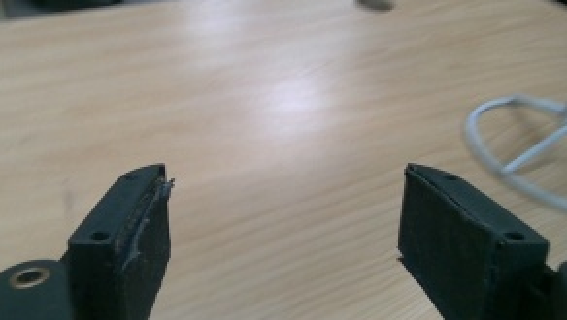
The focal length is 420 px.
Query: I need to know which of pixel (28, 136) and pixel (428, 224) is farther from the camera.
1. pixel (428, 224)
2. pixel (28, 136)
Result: 2
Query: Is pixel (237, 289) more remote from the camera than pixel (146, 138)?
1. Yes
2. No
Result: 2
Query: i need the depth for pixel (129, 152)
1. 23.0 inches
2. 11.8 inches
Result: 2
